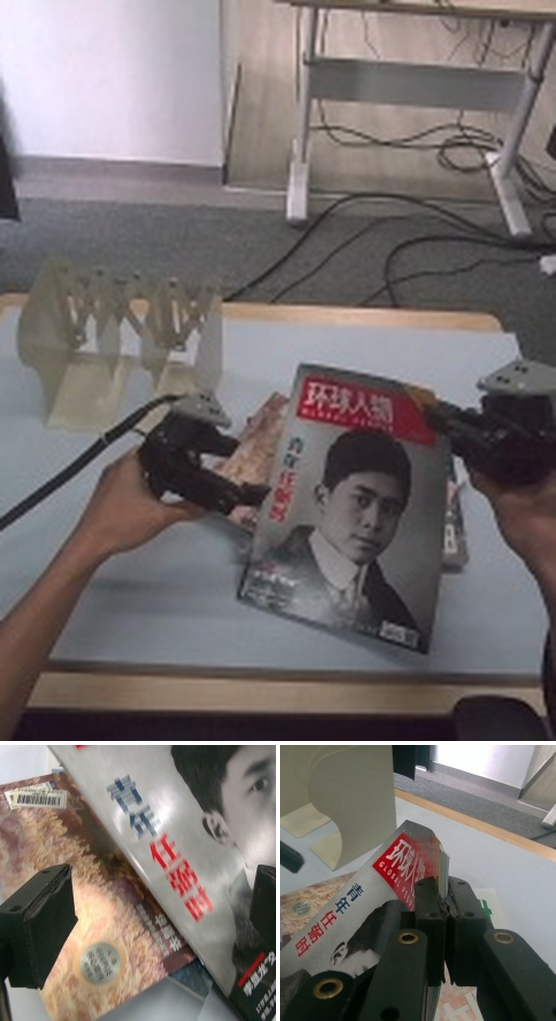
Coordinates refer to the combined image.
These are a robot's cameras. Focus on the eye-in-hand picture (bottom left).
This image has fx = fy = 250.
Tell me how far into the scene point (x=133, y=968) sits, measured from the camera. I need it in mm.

I'd say 149 mm.

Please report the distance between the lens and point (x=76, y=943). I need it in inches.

Looks like 6.0 in.

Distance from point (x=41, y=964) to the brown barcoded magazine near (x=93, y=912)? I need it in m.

Close to 0.082 m.

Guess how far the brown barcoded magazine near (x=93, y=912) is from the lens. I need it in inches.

Roughly 6.4 in.

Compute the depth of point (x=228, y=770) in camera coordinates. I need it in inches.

Its depth is about 6.3 in.

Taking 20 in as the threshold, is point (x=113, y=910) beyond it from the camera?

No

